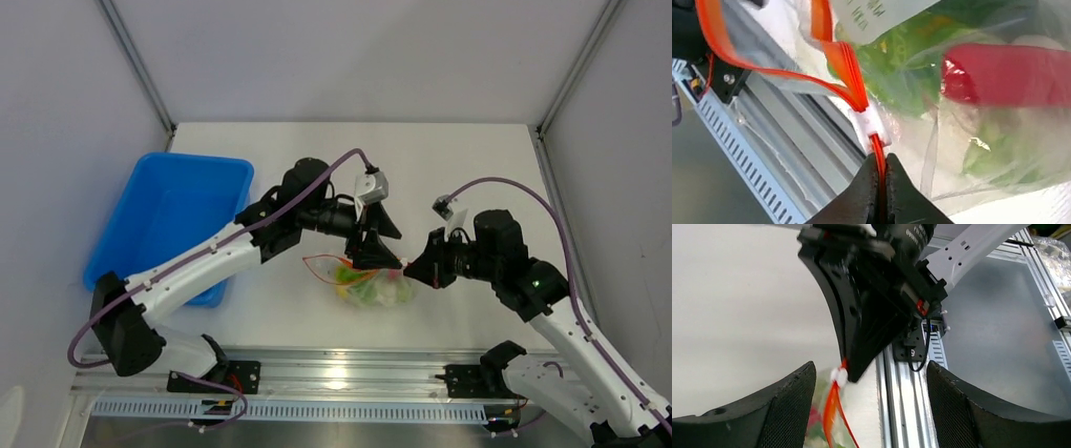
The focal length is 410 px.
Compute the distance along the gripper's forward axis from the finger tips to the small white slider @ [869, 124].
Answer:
1.7cm
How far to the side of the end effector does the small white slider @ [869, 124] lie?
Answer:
left 0.4cm
